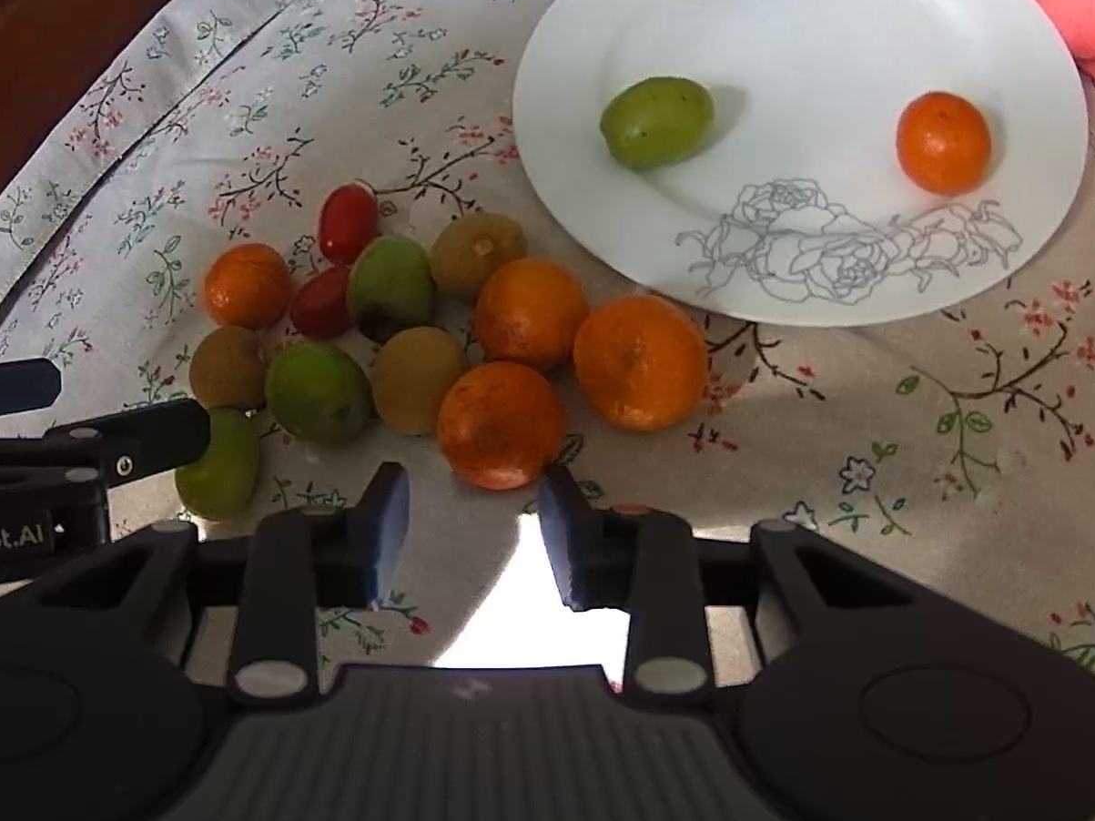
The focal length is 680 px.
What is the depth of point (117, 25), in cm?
35.5
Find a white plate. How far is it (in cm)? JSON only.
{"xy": [815, 18], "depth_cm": 20.9}
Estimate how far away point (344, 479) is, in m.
0.193
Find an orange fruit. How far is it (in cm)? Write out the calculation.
Position in the image: (638, 351)
Edges: (608, 302), (675, 421)
Span in pixels = sqrt((675 - 608)**2 + (421 - 302)**2) = 137 px
Physical span ~ 3.3 cm
Distance = focal length * physical span / span in pixels = 680 * 3.3 / 137 = 16.4 cm
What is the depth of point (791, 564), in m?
0.074
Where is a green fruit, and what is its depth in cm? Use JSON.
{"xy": [658, 121], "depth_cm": 18.9}
